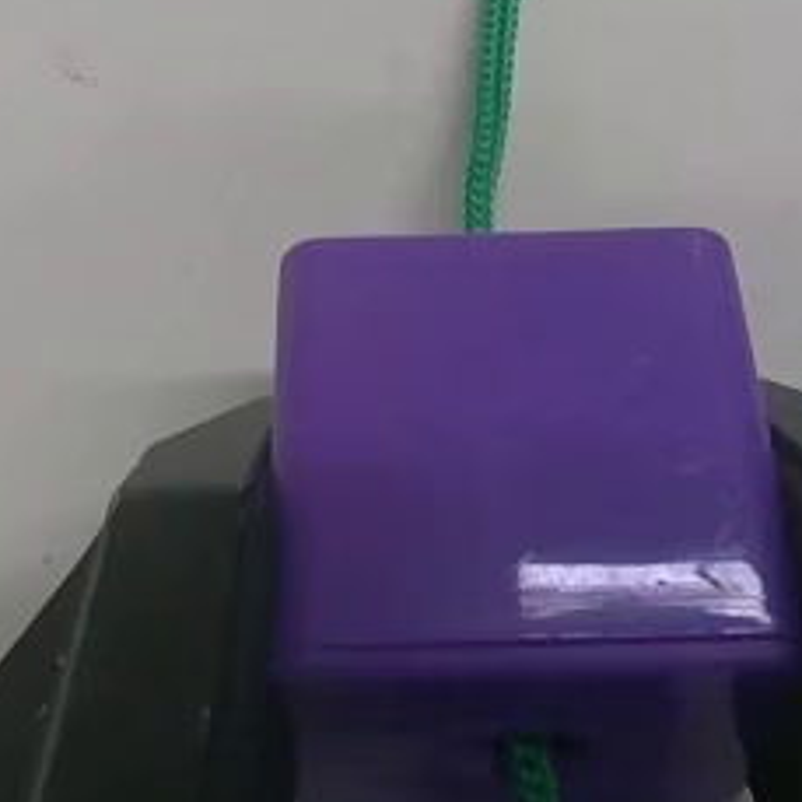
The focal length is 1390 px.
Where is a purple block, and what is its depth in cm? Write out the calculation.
Position in the image: (530, 513)
Edge pixels: (281, 534), (779, 521)
Size in pixels = √((779 - 281)² + (534 - 521)²) = 498 px
Physical size ≈ 2.8 cm
Distance from the camera = focal length × physical size / size in pixels = 1390 × 2.8 / 498 = 7.8 cm
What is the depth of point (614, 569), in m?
0.074
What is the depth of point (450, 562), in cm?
7.5
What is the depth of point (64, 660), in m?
0.068
